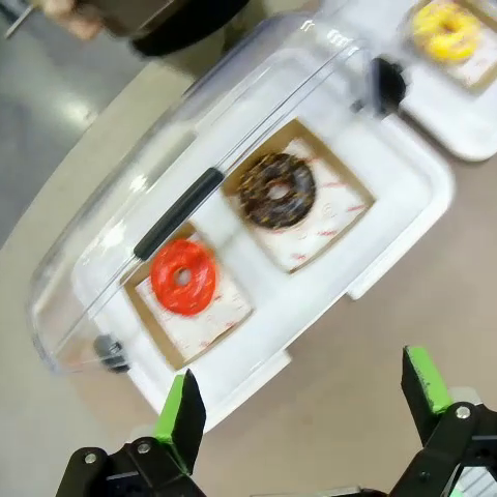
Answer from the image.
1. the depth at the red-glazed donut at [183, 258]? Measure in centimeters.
44.3
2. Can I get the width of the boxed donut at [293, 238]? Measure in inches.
5.3
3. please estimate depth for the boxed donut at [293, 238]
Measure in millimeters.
436
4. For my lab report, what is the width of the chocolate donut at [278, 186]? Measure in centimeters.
8.9
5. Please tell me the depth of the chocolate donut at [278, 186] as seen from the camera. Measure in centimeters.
43.4
